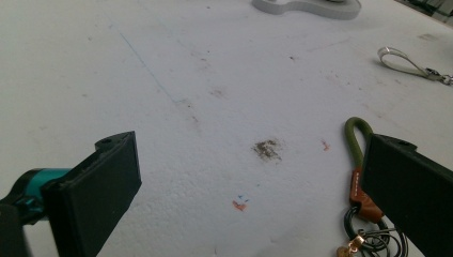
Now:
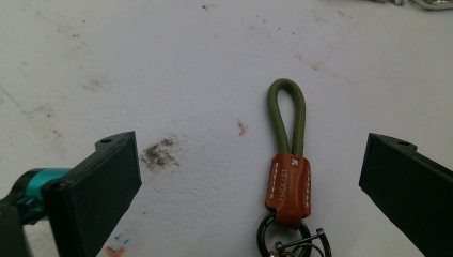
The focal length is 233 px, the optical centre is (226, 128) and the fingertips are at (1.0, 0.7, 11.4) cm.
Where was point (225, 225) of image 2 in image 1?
[318, 208]
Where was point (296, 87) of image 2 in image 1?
[367, 125]
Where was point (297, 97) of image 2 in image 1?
[367, 133]
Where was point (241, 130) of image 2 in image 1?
[325, 146]
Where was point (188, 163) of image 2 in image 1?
[287, 160]
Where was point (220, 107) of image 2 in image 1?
[308, 128]
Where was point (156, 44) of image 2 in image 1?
[258, 75]
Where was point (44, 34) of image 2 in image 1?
[182, 55]
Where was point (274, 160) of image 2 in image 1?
[354, 171]
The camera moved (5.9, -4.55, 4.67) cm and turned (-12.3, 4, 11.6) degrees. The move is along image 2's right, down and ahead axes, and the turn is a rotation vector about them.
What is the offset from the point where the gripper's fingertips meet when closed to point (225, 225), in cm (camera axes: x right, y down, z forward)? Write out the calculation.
In image 1: (318, 208)
Lens distortion: small
With the camera's turn undone = (318, 208) rotated by (12.3, -4, -11.6) degrees = (305, 137)
Parallax in y = 137 - 225 = -88 px
Pixels from centre = 137 - 128 = 9 px
Depth = (focal length * move down - pixels from centre * move ahead) / parallax = (233 * (-4.55) - 9 * 4.67) / (-88) = (-1060.15 - 42.03) / (-88) = -1102.18 / (-88) = 12.5 cm
Right of the camera = (x - centre x) * depth / focal length = (225 - 226) * 12.5 / 233 = -0.1 cm
Down from the camera = (y - centre y) * depth / focal length = (225 - 128) * 12.5 / 233 = 5.2 cm
Offset = (right, down, depth) - fingertips = (-0.1, 5.2, 12.5) - (1.0, 0.7, 11.4) = (-1.1, 4.5, 1.1) cm
Between the fingers? no
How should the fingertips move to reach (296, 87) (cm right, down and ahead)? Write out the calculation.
In image 1: (367, 125)
Lens distortion: small
With the camera's turn undone = (367, 125) rotated by (12.3, -4, -11.6) degrees = (342, 48)
Parallax in x = 342 - 296 = 46 px
Pixels from centre = 342 - 226 = 116 px
Depth = (focal length * move right - pixels from centre * move ahead) / parallax = (233 * 5.9 - 116 * 4.67) / 46 = (1374.7 - 541.72) / 46 = 832.98 / 46 = 18.1 cm
Right of the camera = (x - centre x) * depth / focal length = (296 - 226) * 18.1 / 233 = 5.4 cm
Down from the camera = (y - centre y) * depth / focal length = (87 - 128) * 18.1 / 233 = -3.2 cm
Offset = (right, down, depth) - fingertips = (5.4, -3.2, 18.1) - (1.0, 0.7, 11.4) = (4.4, -3.9, 6.7) cm
Between the fingers? no
